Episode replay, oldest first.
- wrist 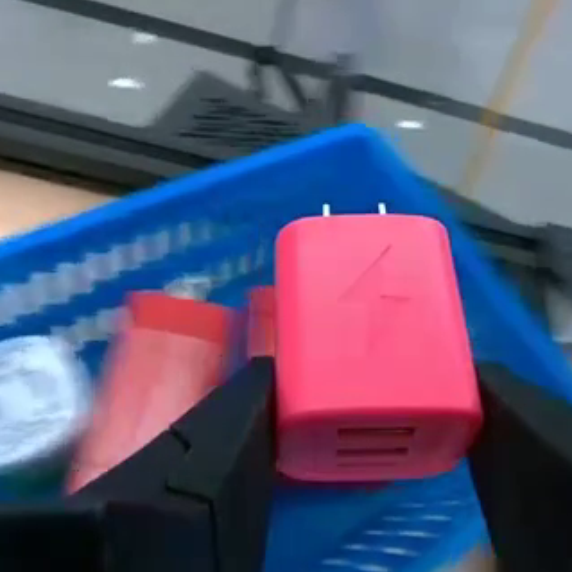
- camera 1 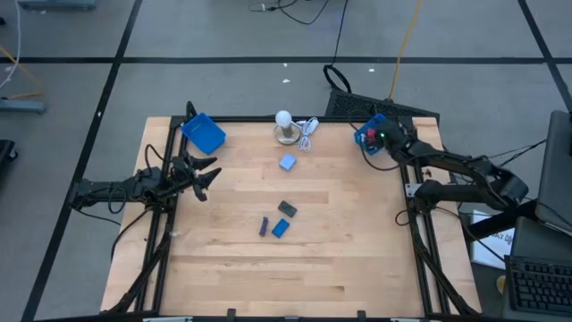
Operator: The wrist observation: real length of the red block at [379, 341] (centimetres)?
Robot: 4.7 centimetres
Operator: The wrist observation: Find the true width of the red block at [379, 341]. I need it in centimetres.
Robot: 3.0 centimetres
